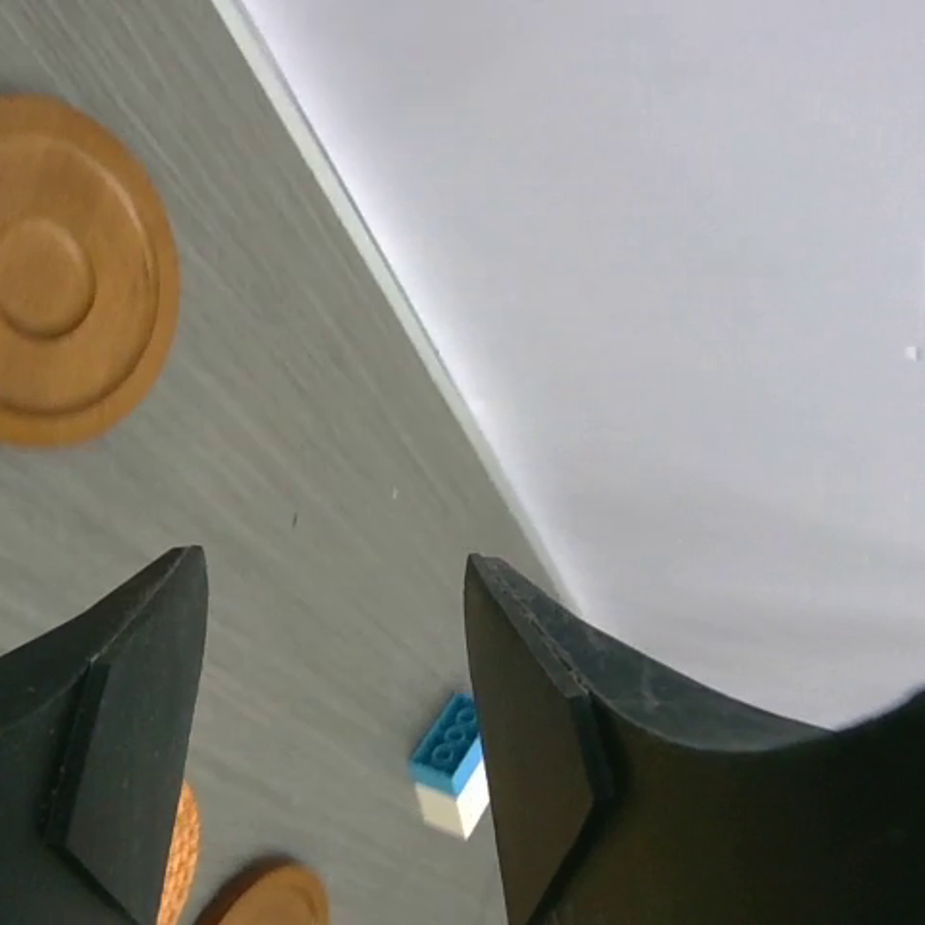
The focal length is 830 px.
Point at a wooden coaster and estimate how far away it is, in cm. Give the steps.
Location: (14, 230)
Opposite edges: (19, 97), (19, 442)
Size in the image = 442 - 97 = 345 px
Real size: about 10.6 cm
Depth = focal length * real size / size in the image = 830 * 10.6 / 345 = 25.5 cm
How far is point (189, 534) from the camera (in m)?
0.342
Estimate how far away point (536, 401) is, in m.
0.505
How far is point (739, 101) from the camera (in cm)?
29.8
